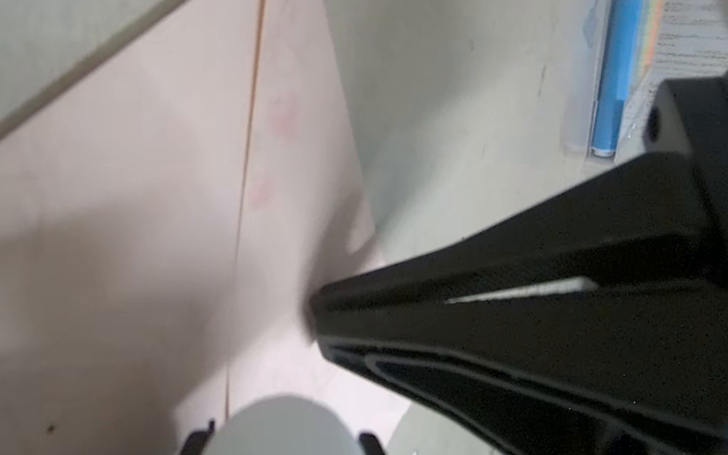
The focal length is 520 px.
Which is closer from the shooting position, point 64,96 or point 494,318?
point 64,96

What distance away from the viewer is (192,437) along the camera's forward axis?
0.093m

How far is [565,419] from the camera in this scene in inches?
5.15

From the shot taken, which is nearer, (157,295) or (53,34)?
(53,34)

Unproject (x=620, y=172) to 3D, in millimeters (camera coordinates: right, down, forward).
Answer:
(50, -11, 112)

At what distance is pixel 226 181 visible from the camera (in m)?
0.095

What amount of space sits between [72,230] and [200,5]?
39mm

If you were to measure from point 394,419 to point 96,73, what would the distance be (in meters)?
0.158

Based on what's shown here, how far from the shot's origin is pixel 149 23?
0.072 m

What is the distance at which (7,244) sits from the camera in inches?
2.52

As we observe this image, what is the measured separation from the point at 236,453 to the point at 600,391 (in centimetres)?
5.9

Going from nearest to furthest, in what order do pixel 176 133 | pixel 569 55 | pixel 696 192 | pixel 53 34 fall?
pixel 53 34 < pixel 176 133 < pixel 696 192 < pixel 569 55

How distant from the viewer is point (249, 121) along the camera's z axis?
0.095 metres

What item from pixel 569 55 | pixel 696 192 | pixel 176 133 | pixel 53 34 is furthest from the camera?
pixel 569 55

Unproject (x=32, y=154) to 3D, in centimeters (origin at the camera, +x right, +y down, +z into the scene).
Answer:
(-4.5, -0.9, 6.3)

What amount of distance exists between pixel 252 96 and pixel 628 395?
7.7 centimetres

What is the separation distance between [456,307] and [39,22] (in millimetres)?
88

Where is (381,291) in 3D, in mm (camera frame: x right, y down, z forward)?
(3, 13, 121)

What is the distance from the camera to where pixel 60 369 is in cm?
7.6

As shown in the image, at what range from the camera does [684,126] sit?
0.113 meters

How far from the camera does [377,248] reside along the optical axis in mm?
152

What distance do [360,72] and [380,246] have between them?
5.1 cm
